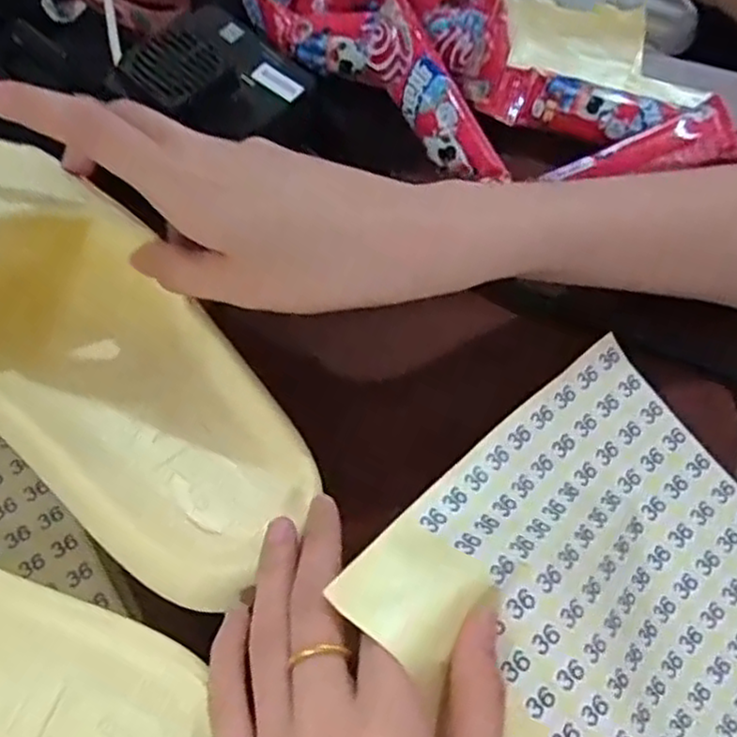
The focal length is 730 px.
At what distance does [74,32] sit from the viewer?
1.387 ft

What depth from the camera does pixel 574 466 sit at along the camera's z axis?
0.927 feet

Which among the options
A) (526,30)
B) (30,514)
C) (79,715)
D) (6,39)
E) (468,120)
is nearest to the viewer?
(79,715)

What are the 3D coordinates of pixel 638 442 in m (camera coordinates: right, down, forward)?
(0.109, 0.031, 0.293)

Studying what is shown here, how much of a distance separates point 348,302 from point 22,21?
0.881ft

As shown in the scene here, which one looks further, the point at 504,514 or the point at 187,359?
the point at 187,359

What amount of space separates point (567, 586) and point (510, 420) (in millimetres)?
66

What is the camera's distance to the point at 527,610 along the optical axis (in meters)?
0.234

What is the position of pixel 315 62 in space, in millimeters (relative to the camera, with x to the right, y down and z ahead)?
(-26, -146, 365)

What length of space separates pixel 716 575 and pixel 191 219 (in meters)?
0.236

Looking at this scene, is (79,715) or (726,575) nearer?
(79,715)

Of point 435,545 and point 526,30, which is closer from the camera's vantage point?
point 435,545

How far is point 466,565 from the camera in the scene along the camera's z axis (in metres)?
0.231

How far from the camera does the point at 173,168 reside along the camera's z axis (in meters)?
0.253

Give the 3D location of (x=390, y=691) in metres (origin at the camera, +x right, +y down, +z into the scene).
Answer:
(0.006, 0.089, 0.191)

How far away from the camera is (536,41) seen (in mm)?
413

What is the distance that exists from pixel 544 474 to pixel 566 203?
0.337 ft

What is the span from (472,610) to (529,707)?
1.49 inches

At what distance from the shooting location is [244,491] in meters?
0.265

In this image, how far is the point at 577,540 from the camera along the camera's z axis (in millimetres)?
257

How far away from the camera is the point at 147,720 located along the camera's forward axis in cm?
22.2

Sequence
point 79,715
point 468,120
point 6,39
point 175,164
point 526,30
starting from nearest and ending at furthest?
1. point 79,715
2. point 175,164
3. point 468,120
4. point 6,39
5. point 526,30

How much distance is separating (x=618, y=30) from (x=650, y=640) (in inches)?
12.43
